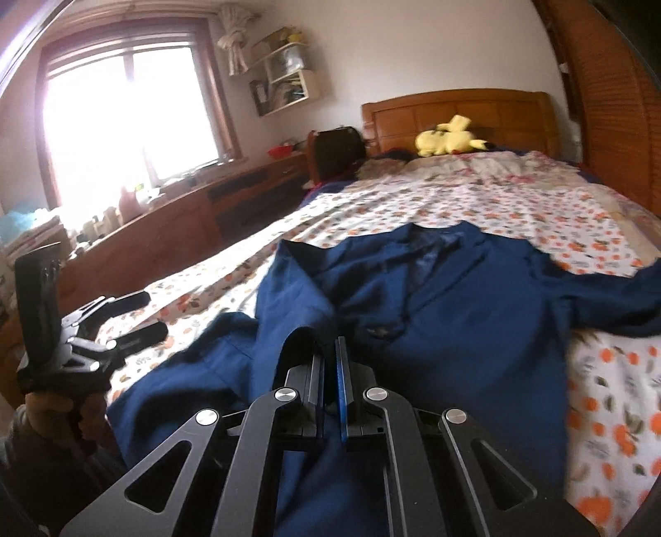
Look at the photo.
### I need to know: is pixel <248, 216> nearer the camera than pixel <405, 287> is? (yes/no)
No

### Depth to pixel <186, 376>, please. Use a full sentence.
As far as I can tell, pixel <186, 376> is 27.5 centimetres from the camera.

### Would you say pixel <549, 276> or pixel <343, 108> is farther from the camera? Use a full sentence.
Looking at pixel <549, 276> and pixel <343, 108>, the one further back is pixel <343, 108>.

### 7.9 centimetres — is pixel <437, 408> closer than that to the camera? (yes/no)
No

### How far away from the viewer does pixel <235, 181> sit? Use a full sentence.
From where the picture was taken, pixel <235, 181> is about 141.9 centimetres away.

